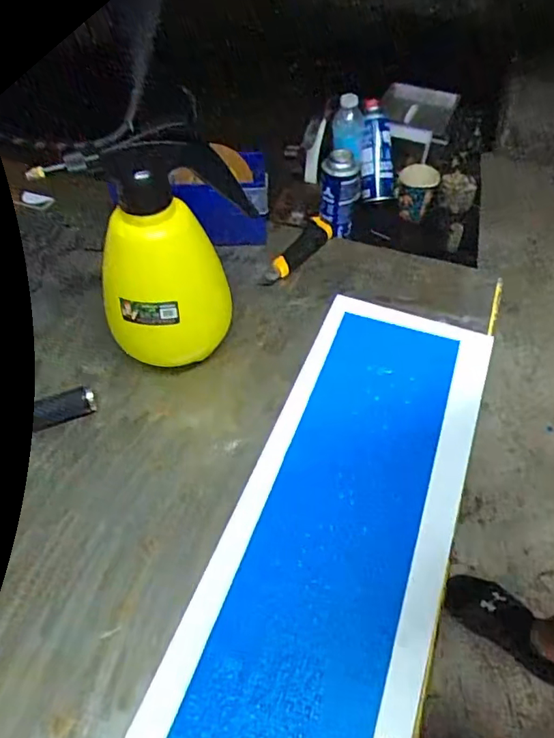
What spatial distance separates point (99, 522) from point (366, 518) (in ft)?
0.847

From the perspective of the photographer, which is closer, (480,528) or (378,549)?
(378,549)

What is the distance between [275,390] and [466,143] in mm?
983

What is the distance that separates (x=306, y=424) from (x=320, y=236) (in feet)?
1.116

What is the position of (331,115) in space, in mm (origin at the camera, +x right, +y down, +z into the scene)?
(104, -481, 1025)

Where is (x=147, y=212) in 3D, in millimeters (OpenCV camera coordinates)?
(-120, -145, 499)

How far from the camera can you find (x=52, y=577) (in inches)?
19.35

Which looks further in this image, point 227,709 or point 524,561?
point 524,561

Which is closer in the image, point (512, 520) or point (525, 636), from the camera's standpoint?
point (525, 636)

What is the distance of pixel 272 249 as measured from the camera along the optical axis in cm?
78.2

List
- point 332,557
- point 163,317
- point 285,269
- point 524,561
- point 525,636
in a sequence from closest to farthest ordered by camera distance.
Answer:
point 332,557
point 163,317
point 285,269
point 525,636
point 524,561

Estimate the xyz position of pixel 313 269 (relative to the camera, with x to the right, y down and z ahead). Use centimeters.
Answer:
(5.1, -13.9, 75.4)

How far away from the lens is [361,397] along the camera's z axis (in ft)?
2.008

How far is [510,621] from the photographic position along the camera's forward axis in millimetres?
1149

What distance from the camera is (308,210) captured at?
108.8cm

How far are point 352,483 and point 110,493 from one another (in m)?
0.244

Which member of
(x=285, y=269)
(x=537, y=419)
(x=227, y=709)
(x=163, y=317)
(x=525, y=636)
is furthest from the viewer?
(x=537, y=419)

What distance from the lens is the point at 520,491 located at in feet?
4.519

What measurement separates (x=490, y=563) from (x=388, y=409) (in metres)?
0.852

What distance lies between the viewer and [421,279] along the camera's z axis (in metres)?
0.741

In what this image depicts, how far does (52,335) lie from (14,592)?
32.6cm

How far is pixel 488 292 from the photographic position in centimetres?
73.7

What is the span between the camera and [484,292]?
736mm
